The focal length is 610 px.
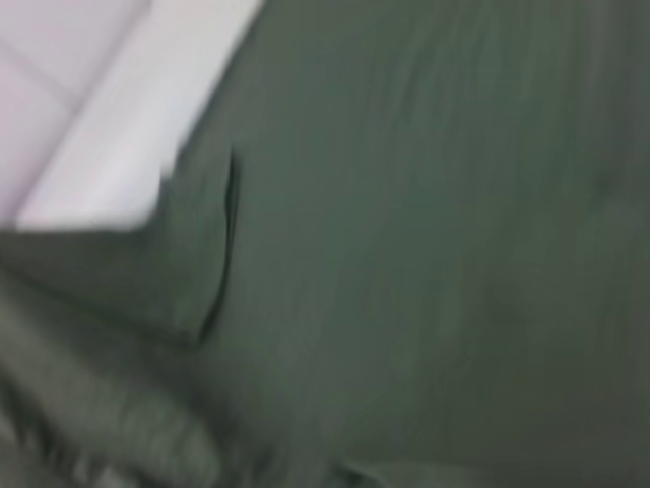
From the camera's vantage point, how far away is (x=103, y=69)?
3.006 feet

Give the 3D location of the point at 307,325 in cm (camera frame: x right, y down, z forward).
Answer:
(-1.6, 5.3, 40.6)

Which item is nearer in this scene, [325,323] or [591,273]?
[591,273]

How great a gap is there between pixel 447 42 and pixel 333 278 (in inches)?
7.63

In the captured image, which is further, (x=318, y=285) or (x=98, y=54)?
(x=98, y=54)

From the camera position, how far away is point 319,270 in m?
0.42

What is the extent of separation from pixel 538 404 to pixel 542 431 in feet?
0.04

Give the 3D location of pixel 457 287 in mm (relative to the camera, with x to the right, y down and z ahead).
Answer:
(70, 23, 342)

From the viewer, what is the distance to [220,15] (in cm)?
78.1

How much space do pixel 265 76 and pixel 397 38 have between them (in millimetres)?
164

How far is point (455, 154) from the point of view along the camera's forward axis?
392 mm

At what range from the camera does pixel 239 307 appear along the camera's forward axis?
0.46 metres

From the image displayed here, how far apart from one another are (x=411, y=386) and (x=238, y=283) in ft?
0.63

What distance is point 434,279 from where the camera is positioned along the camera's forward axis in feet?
1.17

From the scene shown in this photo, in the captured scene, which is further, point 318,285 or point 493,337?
point 318,285

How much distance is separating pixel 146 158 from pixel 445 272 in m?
0.48

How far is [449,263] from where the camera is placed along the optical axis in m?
0.35

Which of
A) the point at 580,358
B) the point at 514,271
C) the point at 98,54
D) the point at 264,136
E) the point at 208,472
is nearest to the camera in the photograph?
the point at 580,358

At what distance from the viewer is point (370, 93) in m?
0.49

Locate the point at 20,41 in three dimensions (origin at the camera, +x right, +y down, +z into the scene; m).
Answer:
(-0.414, -0.273, 0.829)

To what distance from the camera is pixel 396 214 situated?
40.1 cm

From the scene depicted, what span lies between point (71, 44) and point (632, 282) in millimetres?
834

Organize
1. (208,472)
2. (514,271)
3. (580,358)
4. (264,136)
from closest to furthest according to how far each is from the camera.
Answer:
(580,358) → (514,271) → (208,472) → (264,136)
